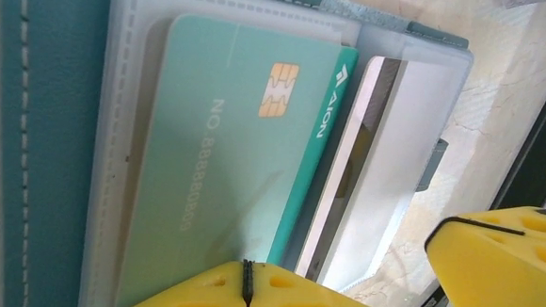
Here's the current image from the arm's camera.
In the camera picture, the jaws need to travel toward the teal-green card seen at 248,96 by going up.
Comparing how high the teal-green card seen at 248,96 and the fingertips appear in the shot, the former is higher.
